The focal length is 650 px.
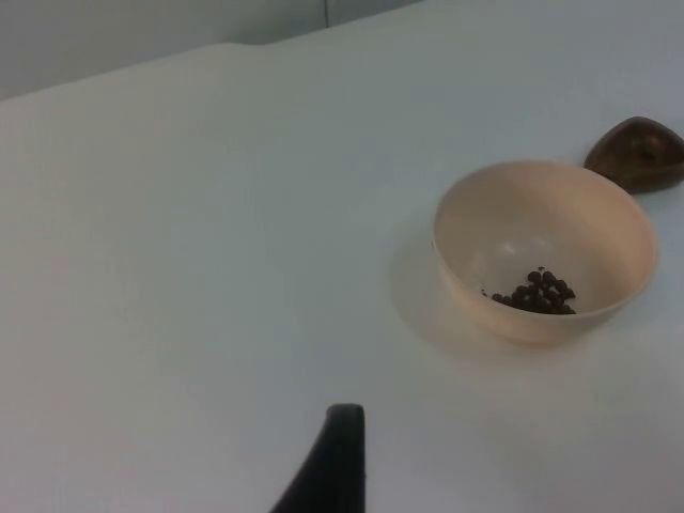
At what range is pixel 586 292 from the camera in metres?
0.484

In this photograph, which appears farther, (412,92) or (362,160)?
(412,92)

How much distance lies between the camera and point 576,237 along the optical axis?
498mm

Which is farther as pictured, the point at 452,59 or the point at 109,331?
the point at 452,59

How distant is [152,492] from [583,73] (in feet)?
1.856

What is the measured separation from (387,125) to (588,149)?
0.607 ft

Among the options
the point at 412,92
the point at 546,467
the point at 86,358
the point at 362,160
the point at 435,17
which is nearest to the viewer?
the point at 546,467

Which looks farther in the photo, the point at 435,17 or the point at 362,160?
the point at 435,17

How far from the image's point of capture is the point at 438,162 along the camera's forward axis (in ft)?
1.945

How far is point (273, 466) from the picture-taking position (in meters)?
0.408

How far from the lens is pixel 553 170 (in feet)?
1.577

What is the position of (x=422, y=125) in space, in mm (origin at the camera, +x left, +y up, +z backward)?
(-73, 137, -629)

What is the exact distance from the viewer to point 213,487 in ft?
1.314

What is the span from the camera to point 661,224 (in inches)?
21.04

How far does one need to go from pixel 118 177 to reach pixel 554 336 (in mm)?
396

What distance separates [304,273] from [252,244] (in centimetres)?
5.3

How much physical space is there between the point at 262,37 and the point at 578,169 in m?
0.429

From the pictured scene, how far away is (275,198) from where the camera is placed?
0.567 m

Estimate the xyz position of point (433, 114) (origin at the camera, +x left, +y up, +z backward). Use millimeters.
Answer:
(-85, 149, -640)

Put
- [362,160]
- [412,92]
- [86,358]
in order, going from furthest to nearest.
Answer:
1. [412,92]
2. [362,160]
3. [86,358]

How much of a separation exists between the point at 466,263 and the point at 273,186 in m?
0.186

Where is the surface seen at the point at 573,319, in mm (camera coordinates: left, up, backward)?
(-136, -30, -393)

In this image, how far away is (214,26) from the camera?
71.7cm
